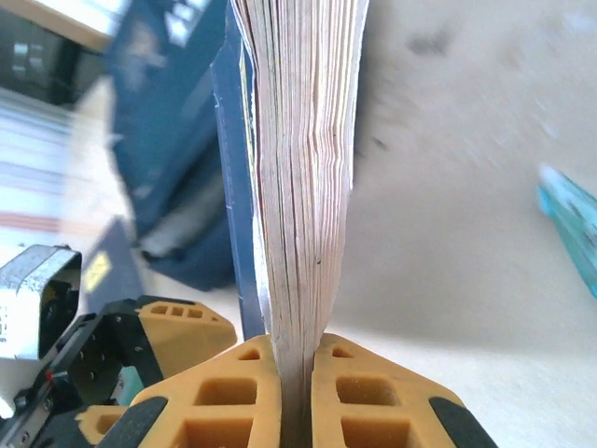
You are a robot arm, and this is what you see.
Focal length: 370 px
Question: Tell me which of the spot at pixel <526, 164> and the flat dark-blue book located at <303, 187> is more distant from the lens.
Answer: the spot at pixel <526, 164>

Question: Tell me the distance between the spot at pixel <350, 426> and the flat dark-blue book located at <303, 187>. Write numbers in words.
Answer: four centimetres

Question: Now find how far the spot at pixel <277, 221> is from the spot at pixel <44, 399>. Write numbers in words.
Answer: nineteen centimetres

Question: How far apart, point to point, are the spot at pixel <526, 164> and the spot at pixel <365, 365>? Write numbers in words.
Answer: eighteen centimetres

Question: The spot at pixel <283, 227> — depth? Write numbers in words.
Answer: seven centimetres

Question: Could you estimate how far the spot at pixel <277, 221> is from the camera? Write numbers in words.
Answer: seven centimetres

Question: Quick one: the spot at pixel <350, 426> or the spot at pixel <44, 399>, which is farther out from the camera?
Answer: the spot at pixel <44, 399>

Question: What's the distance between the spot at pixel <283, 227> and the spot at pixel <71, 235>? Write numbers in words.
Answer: seventy-six centimetres

